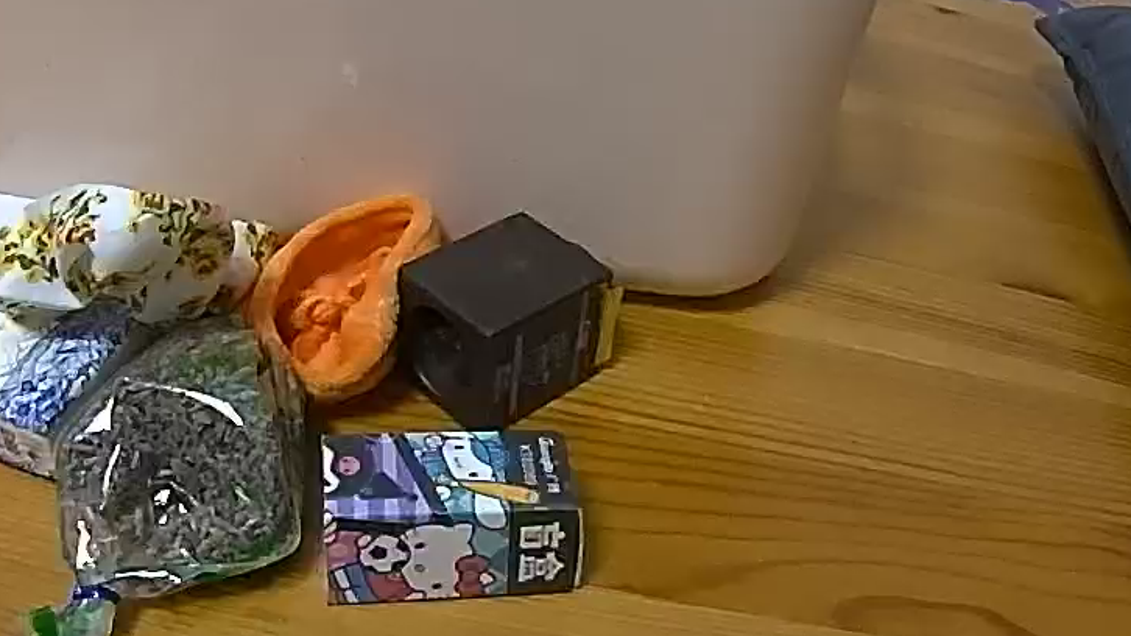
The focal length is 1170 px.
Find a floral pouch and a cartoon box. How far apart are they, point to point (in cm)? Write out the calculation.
Floral pouch: pixel (128, 248), depth ≈ 20.6 cm
Cartoon box: pixel (454, 535), depth ≈ 22.1 cm
Difference across the image ≈ 8.5 cm
Depth difference = 22.1 - 20.6 = 1.5 cm
Straight-line distance = √(difference across the image² + depth difference²) = √(8.5² + 1.5²) = 8.6 cm
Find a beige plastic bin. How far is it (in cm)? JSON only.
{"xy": [360, 16], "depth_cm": 24.0}
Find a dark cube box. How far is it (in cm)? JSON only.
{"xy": [508, 310], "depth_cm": 25.2}
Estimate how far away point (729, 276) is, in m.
0.305
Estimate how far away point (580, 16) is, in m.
0.242
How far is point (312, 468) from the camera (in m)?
0.247
